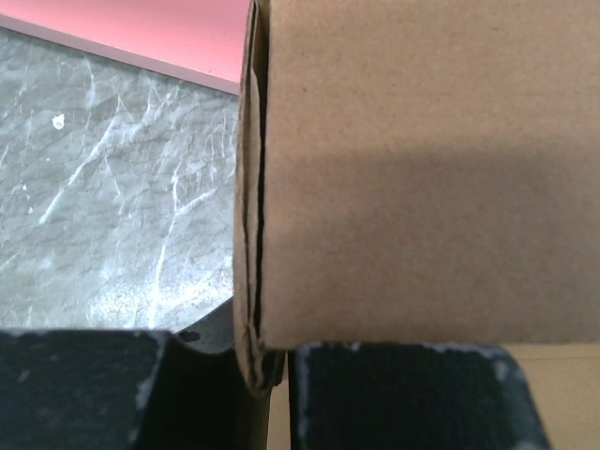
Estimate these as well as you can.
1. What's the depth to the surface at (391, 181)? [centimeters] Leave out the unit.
7.0
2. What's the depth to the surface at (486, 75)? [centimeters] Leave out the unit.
7.2
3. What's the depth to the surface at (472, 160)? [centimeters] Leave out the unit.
7.0
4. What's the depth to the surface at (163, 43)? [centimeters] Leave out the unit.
22.6
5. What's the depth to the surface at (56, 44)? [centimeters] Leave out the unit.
25.2
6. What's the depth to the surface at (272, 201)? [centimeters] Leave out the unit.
7.1
